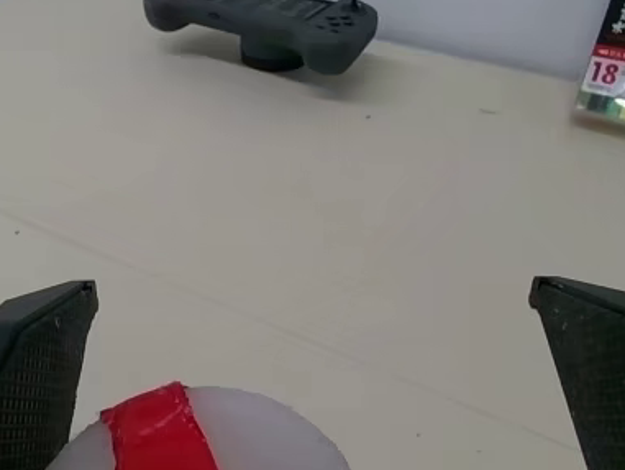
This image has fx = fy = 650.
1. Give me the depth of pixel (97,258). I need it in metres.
Approx. 0.371 metres
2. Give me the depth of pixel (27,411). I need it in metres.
Approx. 0.072 metres
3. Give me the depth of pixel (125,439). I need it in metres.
Approx. 0.069 metres
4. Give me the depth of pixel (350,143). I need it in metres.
Approx. 0.490 metres
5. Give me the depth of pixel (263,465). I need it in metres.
Approx. 0.068 metres
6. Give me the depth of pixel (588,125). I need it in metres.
Approx. 0.534 metres
